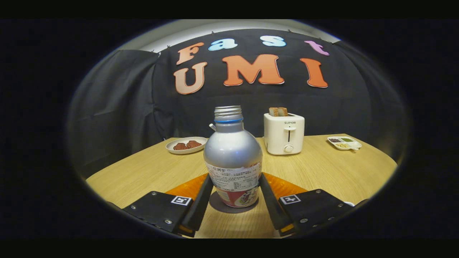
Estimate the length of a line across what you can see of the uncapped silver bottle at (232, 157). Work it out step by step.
Actual span ≈ 5.6 cm
Opposite edges: (204, 157), (262, 157)
Span in pixels = 262 − 204 = 58 px
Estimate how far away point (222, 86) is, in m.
0.76
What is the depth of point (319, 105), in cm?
57.7
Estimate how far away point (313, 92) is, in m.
0.56
